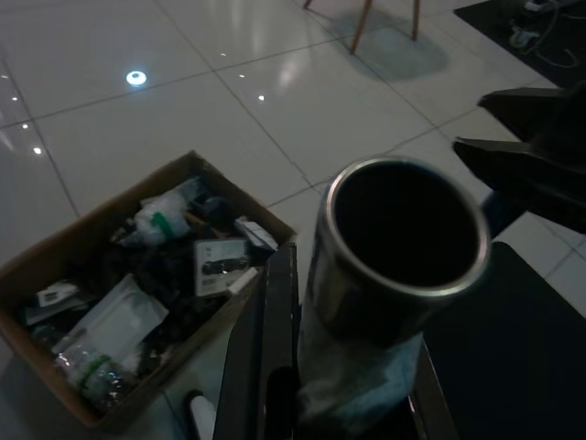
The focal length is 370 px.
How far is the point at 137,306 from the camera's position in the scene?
0.653 m

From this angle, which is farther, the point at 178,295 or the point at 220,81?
the point at 220,81

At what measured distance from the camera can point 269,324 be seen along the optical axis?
0.233ft

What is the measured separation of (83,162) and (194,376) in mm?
605

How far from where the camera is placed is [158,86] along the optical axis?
1.121 metres

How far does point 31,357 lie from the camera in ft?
1.822

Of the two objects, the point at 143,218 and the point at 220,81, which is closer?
the point at 143,218

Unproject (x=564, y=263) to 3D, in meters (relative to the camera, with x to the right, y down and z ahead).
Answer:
(0.767, 0.115, 1.023)

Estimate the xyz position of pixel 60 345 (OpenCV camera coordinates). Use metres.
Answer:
(-0.396, 0.209, 0.623)

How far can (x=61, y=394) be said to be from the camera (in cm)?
53.2

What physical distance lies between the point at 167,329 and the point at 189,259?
5.10 inches

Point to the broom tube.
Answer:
(395,248)

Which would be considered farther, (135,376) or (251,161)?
(251,161)

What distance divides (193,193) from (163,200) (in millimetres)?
77

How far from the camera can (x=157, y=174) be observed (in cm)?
73.1

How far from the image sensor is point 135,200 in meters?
0.721

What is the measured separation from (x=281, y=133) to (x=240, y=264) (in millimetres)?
520

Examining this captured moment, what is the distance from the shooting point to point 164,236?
26.13 inches
